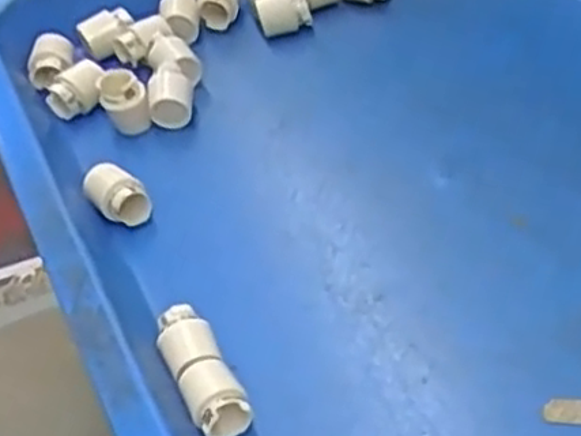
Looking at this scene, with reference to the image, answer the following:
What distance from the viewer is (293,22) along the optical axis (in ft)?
1.585

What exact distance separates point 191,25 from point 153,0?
0.087 ft

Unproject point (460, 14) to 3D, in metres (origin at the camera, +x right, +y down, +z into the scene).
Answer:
(0.099, -0.118, 0.502)

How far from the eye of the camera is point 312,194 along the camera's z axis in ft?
1.320

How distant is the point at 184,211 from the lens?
1.339ft

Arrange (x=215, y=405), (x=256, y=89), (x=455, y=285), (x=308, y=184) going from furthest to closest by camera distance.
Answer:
(x=256, y=89), (x=308, y=184), (x=455, y=285), (x=215, y=405)

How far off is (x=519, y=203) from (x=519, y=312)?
6.3 centimetres

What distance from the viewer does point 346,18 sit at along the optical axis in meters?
0.496

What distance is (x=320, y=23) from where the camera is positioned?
0.487 meters

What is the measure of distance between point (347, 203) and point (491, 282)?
80mm

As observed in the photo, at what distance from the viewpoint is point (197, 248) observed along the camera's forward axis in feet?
1.287

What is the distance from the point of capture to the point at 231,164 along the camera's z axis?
42.9cm

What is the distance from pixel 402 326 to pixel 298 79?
17.6cm

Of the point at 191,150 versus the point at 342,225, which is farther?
the point at 191,150

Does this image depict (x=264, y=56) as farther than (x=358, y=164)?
Yes

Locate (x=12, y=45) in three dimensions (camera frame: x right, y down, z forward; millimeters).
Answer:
(-139, -86, 487)

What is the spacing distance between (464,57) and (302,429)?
237 mm

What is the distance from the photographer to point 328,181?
16.04 inches

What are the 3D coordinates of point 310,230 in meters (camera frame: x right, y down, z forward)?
(0.009, 0.006, 0.385)

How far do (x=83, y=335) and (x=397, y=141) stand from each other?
0.177 m

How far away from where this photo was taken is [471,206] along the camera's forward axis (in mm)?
383

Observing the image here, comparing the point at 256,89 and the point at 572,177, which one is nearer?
the point at 572,177

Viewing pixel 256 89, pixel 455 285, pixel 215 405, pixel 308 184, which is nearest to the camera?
pixel 215 405
